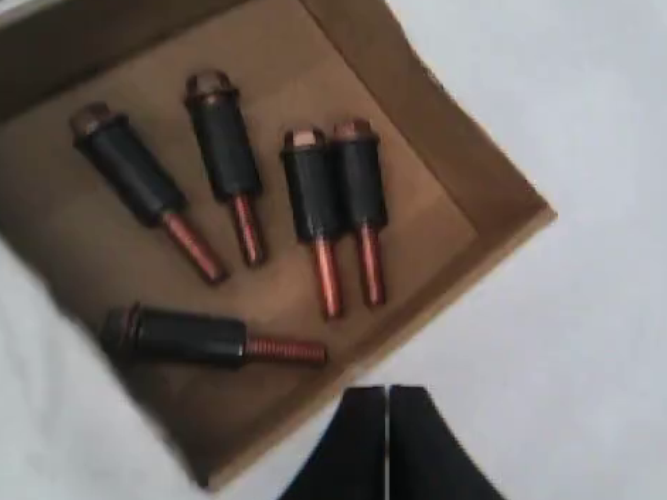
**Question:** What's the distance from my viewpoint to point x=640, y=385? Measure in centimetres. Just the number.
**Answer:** 31.0

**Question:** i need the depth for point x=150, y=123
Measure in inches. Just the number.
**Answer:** 11.1

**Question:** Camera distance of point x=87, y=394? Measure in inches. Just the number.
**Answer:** 10.2

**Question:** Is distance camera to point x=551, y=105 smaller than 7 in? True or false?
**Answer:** False.

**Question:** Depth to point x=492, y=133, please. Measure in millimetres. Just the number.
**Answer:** 316

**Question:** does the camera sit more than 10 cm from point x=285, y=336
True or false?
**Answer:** True.

